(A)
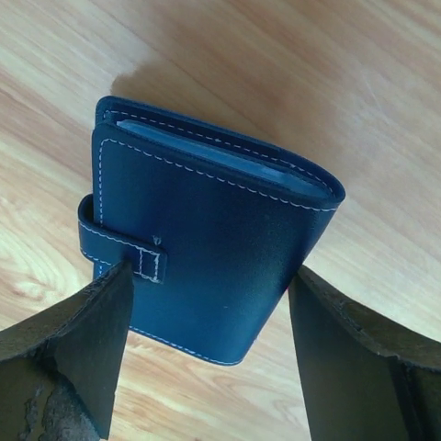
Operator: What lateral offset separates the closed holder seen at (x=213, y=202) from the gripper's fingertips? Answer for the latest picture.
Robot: right by 0.1 cm
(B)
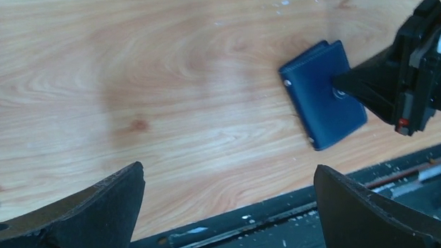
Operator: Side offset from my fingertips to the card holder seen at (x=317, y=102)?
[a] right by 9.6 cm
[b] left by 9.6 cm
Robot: a
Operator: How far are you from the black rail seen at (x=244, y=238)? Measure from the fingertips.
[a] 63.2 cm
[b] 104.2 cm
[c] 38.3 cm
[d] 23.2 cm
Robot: d
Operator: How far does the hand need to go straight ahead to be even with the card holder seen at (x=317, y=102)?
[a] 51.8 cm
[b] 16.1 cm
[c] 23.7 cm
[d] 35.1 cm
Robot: b
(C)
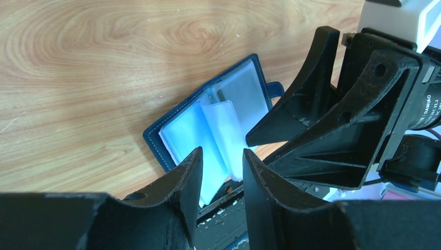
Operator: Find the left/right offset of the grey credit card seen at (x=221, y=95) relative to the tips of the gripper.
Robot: left by 0.2 cm
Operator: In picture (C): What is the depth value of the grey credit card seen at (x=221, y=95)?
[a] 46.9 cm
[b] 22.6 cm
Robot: b
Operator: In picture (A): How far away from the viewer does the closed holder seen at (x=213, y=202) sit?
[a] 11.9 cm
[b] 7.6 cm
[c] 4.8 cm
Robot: a
